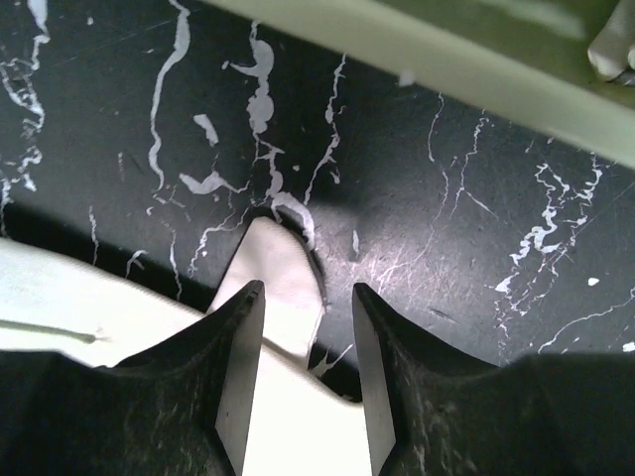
point (x=140, y=427)/point (x=432, y=125) farther from lens: Point (x=432, y=125).
point (x=152, y=298) depth from viewpoint: 15.8 cm.
point-to-point distance point (x=432, y=125)–point (x=45, y=284): 15.7 cm.
d(point (x=465, y=93), point (x=152, y=298)): 13.9 cm.
point (x=45, y=284) camera depth: 15.1 cm.
point (x=211, y=445) → point (x=499, y=98) length: 12.6 cm.
